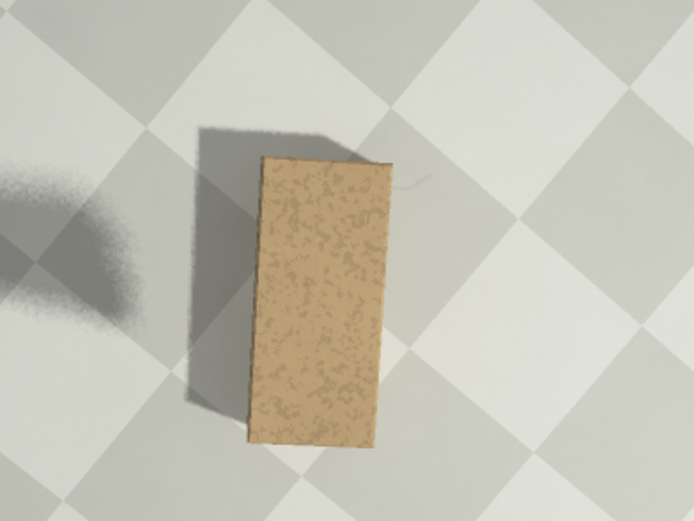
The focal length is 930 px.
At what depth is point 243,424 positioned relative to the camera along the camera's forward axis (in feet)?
0.884

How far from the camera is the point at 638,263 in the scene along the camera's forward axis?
27.9cm

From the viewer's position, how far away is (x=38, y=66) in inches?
10.16

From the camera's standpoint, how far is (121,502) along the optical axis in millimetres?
267

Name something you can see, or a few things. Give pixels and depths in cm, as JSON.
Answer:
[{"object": "box", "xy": [317, 302], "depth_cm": 24.7}]

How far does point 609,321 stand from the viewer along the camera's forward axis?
27.9cm

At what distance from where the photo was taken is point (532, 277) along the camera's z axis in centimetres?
27.6

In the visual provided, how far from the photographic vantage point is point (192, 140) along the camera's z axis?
0.865 feet

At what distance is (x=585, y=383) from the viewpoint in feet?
0.916
